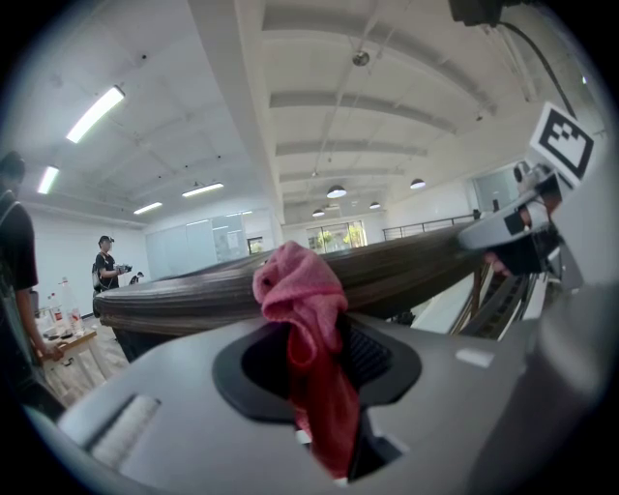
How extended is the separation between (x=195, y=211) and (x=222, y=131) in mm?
3007

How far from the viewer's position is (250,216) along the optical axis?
16.264ft

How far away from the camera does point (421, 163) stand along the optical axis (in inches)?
182.09

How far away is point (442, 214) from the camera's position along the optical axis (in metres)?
4.34

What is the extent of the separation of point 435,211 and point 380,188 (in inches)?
111.04

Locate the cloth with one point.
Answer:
(302,289)

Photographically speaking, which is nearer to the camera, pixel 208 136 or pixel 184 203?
pixel 208 136

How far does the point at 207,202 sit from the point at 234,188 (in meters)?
1.07

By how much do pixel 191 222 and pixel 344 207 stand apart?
614.3 cm

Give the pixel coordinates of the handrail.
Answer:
(184,304)

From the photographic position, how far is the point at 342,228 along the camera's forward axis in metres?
7.00

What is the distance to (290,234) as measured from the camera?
6.86m

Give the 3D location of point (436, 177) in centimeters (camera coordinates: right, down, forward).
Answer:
(474.5, -233.1, 416.5)

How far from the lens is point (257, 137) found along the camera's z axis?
1.21 metres

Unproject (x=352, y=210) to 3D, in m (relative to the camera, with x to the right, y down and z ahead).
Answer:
(1.945, -1.347, 6.499)

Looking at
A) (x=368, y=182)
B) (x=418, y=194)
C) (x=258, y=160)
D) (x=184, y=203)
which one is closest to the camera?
(x=258, y=160)

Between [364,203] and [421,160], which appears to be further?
[364,203]

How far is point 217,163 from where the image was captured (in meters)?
3.42

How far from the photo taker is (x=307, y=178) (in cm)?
505.5
